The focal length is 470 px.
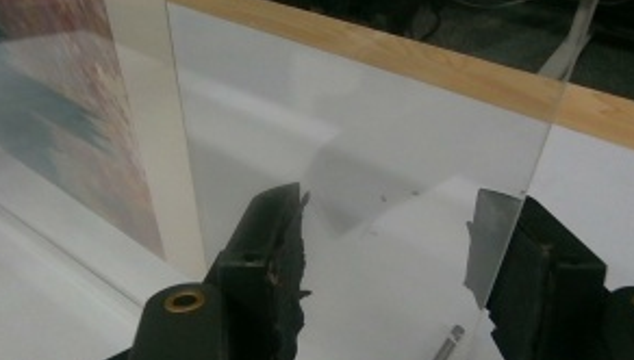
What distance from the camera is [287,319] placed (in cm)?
8.1

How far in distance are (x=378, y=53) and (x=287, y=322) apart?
1.85 inches

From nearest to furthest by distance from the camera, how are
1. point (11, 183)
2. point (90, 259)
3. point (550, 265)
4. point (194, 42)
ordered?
point (550, 265) < point (194, 42) < point (90, 259) < point (11, 183)

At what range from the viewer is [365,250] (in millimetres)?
95

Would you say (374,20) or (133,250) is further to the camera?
(133,250)

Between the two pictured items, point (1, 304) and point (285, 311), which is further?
point (1, 304)

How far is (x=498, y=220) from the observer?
0.08m

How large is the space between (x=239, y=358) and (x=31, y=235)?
25.3 centimetres

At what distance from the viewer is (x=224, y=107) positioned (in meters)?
0.10

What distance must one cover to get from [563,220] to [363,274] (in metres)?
0.20

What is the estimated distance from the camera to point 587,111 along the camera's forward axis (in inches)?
13.91

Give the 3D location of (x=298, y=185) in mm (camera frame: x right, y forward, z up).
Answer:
(-4, 96, -1)

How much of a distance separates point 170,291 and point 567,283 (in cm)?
6.0

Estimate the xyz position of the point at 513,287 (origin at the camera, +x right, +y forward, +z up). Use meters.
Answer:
(0.034, 0.080, -0.019)

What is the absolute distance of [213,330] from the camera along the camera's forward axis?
6.4 centimetres

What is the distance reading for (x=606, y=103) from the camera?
14.14 inches

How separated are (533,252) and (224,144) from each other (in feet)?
0.23

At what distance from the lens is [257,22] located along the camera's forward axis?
0.280ft

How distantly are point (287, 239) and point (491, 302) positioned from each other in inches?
1.59

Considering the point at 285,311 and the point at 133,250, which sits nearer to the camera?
the point at 285,311

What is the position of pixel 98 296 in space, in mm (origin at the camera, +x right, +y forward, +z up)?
(-111, 244, -60)

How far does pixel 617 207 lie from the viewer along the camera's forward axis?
0.26 metres

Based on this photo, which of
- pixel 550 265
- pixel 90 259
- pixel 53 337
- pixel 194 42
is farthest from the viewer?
pixel 90 259
